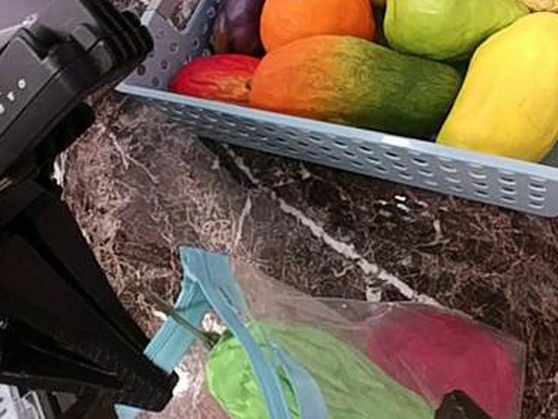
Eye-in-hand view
Give the depth of the spot at pixel (533, 44) relative to the camera. Roughly is fine.
I'd say 23 cm.

How much distance separates the camera from the spot at pixel (56, 326)? Roughly is fine.
Depth: 15 cm.

which is nearer, the spot at pixel (555, 48) or the spot at pixel (287, 5)
The spot at pixel (555, 48) is the nearer one.

The spot at pixel (56, 326) to the spot at pixel (287, 5), how far? Roughly is fine.
Around 23 cm, point to point.

Along the viewing direction, how far away is the spot at pixel (112, 301)? Roughly is fine.
The depth is 16 cm.

Compute the norm of the vector from the spot at pixel (118, 172) to the spot at pixel (555, 48). Roughly is fine.
I get 33 cm.

What is the Euclidean distance between the spot at pixel (213, 187) and the spot at pixel (533, 44)? Roughly is fine.
I'd say 23 cm.

